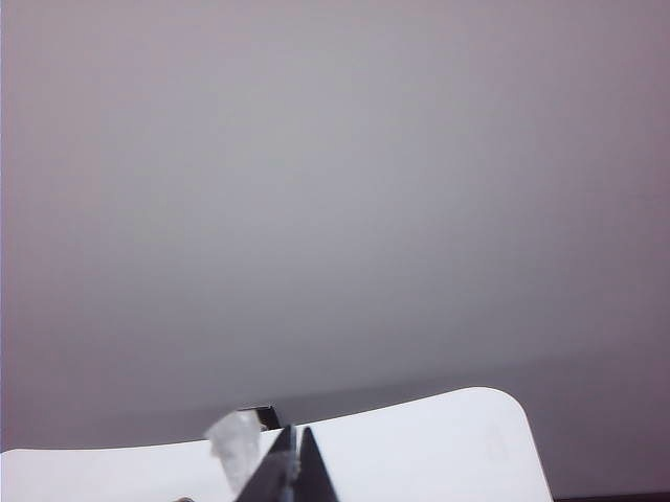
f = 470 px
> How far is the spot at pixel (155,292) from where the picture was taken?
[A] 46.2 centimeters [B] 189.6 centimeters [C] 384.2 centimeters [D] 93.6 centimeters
[D] 93.6 centimeters
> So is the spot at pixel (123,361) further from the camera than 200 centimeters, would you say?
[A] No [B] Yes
[A] No
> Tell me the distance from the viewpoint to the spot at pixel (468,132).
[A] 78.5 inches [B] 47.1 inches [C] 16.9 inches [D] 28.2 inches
[D] 28.2 inches
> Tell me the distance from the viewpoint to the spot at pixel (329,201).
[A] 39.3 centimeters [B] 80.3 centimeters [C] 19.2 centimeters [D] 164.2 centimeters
[B] 80.3 centimeters
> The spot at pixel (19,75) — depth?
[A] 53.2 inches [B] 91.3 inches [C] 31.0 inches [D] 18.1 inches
[C] 31.0 inches
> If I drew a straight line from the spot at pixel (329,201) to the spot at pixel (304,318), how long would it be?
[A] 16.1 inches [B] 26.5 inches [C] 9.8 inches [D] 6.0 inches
[C] 9.8 inches
